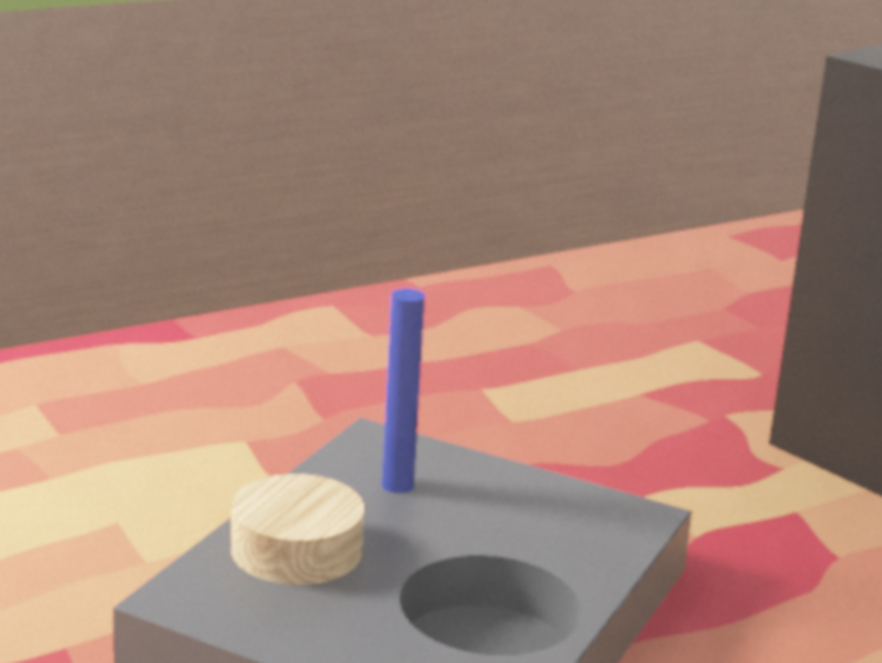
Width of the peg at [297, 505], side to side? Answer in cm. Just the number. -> 3.5
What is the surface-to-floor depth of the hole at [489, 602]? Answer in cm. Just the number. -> 1.6
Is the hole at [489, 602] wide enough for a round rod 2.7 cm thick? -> yes
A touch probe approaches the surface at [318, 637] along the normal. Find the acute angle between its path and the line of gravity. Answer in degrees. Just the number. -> 0
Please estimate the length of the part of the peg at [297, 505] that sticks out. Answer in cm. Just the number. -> 1.3
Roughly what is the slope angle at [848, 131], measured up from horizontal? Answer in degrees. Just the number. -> 90
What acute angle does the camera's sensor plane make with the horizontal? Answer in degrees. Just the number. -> 67
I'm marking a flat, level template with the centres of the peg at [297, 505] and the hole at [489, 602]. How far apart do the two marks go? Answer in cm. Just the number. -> 5.6
